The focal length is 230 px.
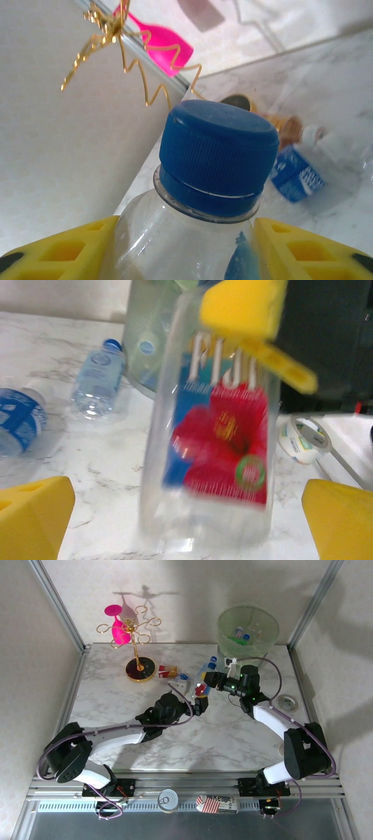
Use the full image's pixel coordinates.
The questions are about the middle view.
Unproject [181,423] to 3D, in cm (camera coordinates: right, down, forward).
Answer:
(-0.2, 0.2, 9.6)

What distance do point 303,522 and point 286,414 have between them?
0.292 m

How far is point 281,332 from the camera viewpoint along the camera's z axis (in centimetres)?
8.1

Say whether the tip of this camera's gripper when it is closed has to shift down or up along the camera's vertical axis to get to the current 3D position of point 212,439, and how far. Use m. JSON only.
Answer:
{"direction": "up", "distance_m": 0.021}

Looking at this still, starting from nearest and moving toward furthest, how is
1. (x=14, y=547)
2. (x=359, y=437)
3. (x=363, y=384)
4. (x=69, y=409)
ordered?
(x=14, y=547)
(x=363, y=384)
(x=69, y=409)
(x=359, y=437)

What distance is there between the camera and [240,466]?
9.0cm

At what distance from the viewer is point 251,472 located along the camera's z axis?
0.293 ft

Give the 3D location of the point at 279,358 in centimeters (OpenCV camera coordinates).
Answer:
(3.8, -2.5, 9.3)

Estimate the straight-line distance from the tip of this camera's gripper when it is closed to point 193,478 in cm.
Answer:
0.9

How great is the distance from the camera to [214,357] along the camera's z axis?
10.2 centimetres

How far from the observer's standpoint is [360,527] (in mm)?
66

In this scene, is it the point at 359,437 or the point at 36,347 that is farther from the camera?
the point at 359,437

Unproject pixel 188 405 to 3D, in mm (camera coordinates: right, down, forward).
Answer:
(1, -6, 98)

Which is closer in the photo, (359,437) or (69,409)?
(69,409)

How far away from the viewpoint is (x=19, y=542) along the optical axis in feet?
0.221

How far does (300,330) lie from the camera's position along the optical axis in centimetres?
8.1

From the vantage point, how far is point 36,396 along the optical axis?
0.864ft

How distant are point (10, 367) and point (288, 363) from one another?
0.390 m

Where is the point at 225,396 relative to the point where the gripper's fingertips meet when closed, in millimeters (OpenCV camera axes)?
(16, -39, 3)

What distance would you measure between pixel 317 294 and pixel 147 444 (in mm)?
293

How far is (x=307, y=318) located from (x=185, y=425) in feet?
0.198

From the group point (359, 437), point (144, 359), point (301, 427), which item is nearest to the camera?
point (144, 359)

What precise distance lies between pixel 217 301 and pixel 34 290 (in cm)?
46.6

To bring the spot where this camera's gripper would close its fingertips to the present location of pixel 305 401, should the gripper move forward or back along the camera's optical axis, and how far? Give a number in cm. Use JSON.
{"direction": "forward", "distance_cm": 4.7}

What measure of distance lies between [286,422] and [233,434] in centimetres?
43.6

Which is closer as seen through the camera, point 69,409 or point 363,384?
point 363,384

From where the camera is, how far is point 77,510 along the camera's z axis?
25.0 centimetres
